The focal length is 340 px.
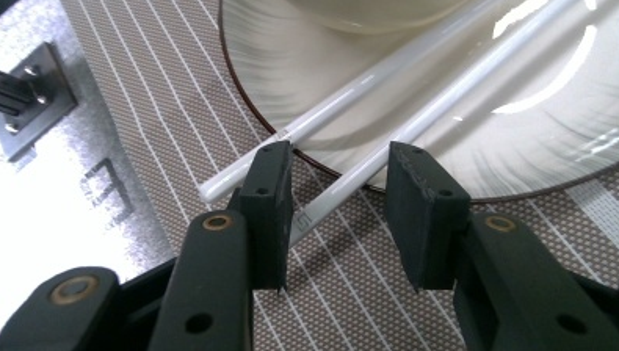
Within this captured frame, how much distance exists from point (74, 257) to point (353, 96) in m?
1.087

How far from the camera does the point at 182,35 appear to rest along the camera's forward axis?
0.187 meters

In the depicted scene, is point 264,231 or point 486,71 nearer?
point 264,231

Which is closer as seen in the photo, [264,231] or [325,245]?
[264,231]

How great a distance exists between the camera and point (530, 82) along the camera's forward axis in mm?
127

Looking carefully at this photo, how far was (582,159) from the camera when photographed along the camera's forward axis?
102mm

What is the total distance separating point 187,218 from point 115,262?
2.942 ft

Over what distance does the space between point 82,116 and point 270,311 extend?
3.722ft

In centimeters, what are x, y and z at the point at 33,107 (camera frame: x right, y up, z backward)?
(-86.3, 21.4, -108.0)

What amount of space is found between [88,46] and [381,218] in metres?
0.199

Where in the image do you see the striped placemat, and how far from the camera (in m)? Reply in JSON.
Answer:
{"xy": [143, 105], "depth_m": 0.184}

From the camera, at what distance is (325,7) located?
0.353 feet

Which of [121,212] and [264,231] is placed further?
[121,212]

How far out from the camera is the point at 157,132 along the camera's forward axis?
6.96 inches

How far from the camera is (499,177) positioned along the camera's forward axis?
4.34 inches

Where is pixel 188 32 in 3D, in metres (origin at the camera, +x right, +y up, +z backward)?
(-0.065, 0.078, -0.186)

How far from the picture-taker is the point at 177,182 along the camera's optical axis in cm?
16.8

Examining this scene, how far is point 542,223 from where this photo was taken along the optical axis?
0.123 meters
